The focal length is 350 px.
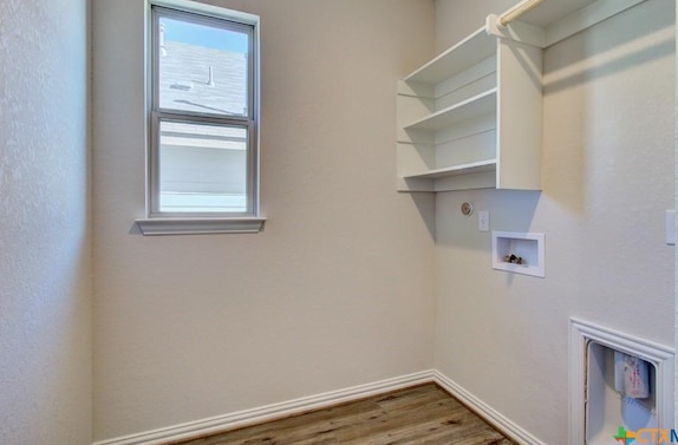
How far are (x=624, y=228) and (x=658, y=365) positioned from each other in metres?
0.51

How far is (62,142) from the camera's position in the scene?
4.32ft

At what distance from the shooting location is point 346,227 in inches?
86.3

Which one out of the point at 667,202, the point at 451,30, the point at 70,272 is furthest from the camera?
the point at 451,30

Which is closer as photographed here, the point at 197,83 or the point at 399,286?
the point at 197,83

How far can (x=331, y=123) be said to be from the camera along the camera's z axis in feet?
6.98

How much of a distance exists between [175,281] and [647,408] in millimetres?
2195

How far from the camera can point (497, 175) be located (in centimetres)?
159

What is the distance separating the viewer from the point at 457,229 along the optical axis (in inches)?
88.0

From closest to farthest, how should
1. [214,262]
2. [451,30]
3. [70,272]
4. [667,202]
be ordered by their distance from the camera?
[667,202], [70,272], [214,262], [451,30]

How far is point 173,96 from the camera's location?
1882 mm

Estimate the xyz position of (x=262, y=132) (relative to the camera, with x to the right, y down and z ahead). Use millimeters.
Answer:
(-437, -518, 1978)

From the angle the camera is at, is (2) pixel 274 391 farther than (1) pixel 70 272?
Yes

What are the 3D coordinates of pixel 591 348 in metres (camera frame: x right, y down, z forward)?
(1.11, 0.55, 1.52)

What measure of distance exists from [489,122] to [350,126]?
82cm

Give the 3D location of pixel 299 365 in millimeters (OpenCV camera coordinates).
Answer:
(-238, 861, 2111)

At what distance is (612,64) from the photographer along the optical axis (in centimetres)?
138

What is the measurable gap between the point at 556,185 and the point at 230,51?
6.20ft

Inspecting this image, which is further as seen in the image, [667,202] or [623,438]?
[623,438]

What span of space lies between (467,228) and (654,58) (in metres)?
1.17

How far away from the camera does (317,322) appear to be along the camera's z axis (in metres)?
2.14

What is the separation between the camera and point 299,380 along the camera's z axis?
2115 mm

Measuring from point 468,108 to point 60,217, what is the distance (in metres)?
1.93
